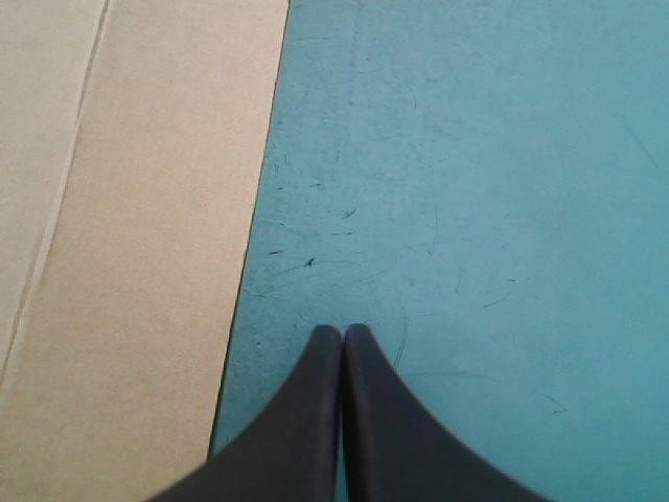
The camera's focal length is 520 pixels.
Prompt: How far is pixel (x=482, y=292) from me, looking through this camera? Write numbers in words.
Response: Two hundred fifty-nine millimetres.

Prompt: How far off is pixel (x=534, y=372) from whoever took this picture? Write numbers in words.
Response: Two hundred fifty-one millimetres.

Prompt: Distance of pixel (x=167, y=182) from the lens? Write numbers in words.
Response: Two hundred seventy millimetres.

